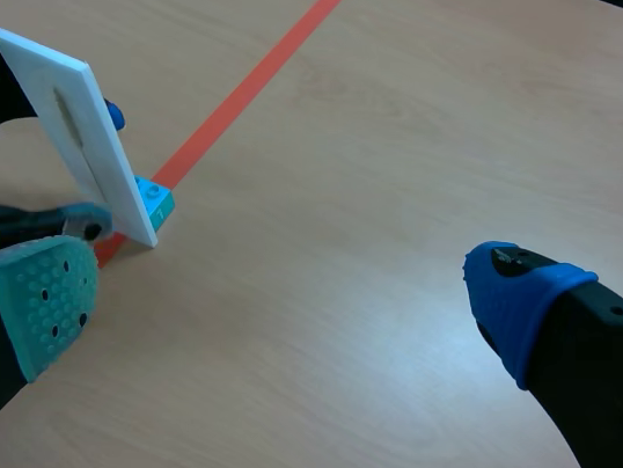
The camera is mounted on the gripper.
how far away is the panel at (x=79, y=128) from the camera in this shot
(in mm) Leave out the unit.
231
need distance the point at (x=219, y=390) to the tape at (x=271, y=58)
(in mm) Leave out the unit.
308
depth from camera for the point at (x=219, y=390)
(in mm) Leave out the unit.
276
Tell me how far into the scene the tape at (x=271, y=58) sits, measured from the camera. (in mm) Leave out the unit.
436
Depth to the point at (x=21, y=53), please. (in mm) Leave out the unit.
203
